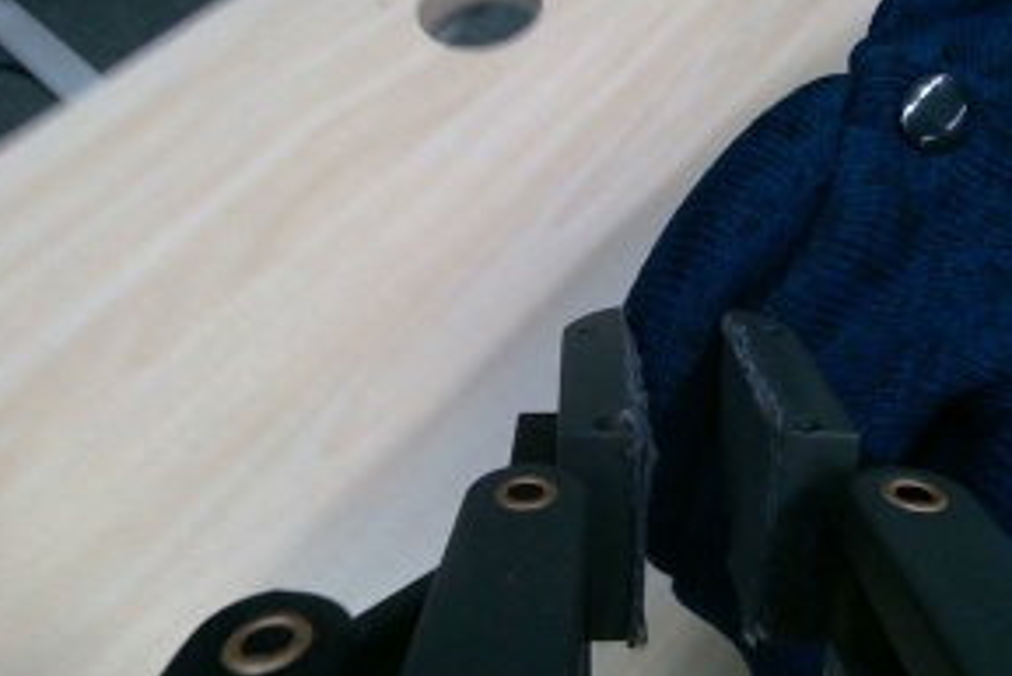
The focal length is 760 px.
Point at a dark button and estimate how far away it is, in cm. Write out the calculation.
Pixel: (936, 106)
Edges: (934, 75), (934, 152)
Apparent size = 152 - 75 = 77 px
Real size: about 1.2 cm
Depth = focal length * real size / apparent size = 760 * 1.2 / 77 = 11.8 cm
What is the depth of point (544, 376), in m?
0.23
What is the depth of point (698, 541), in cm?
10.3
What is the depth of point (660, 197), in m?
0.26
